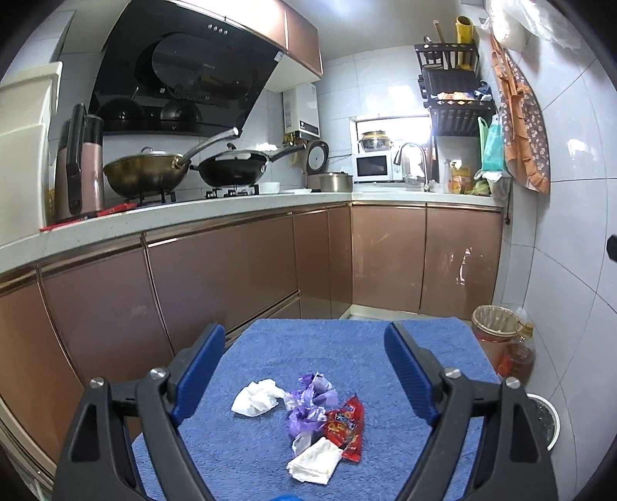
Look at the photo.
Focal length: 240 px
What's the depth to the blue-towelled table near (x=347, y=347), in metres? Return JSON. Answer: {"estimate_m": 0.503}
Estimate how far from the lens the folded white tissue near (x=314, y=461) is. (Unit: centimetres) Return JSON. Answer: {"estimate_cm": 21.8}
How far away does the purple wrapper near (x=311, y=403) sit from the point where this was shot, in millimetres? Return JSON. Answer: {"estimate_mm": 294}
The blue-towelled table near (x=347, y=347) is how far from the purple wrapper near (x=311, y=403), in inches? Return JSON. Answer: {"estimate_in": 8.9}
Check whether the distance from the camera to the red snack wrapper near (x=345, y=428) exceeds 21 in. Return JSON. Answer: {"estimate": false}
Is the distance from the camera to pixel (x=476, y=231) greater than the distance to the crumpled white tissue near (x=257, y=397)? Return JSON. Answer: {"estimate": true}
